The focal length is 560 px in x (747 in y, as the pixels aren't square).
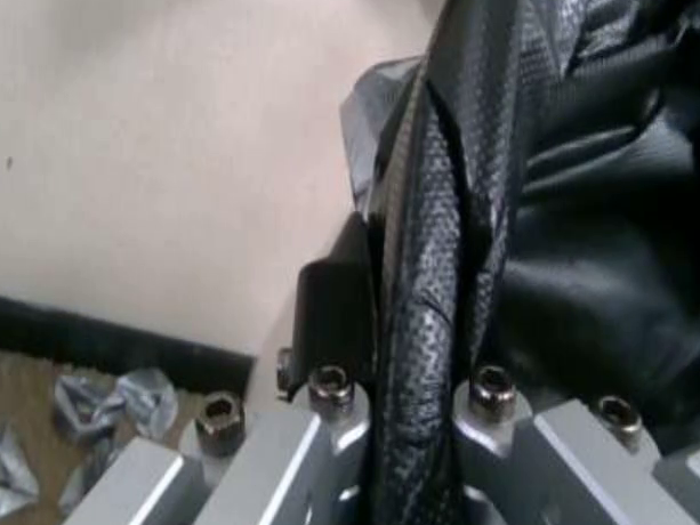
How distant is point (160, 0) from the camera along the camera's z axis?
33.1 centimetres

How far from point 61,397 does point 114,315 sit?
0.071 meters

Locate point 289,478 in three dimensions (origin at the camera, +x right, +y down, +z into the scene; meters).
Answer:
(-0.009, 0.023, 0.079)

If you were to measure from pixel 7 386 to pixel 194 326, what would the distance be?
160 mm

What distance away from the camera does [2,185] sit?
0.390 meters

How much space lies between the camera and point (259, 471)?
8.0 centimetres

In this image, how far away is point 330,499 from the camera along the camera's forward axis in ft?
0.311

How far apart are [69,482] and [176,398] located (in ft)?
0.374

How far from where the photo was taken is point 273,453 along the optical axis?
83 mm

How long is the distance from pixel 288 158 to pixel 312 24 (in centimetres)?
8.5

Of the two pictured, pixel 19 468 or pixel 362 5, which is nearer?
pixel 362 5

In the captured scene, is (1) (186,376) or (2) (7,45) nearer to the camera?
(2) (7,45)

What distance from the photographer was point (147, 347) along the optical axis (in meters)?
0.518

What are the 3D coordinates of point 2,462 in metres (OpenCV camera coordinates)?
(-0.277, 0.120, 0.433)

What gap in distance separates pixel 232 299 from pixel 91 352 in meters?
0.135

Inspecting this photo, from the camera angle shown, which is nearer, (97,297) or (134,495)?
(134,495)

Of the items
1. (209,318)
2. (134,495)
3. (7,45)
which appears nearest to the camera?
(134,495)

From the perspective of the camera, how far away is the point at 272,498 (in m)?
0.076

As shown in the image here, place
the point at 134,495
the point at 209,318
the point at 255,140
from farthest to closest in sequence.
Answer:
the point at 209,318, the point at 255,140, the point at 134,495

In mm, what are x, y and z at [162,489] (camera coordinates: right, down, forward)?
(-27, 25, 80)

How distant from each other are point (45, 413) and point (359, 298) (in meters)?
0.449

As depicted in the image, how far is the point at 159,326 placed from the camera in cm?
50.8

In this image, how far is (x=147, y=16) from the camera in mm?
336
